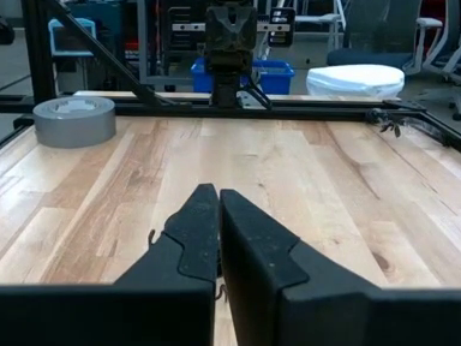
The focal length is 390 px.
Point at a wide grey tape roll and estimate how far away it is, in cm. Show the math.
Location: (75, 120)
Endpoints: (35, 124), (114, 120)
Span in the image = √((114 - 35)² + (124 - 120)²) = 79 px
Real span ≈ 12.7 cm
Depth = focal length × real span / span in the image = 390 × 12.7 / 79 = 62.7 cm
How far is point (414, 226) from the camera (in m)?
0.413
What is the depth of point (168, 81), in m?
2.720
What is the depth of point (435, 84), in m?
3.656
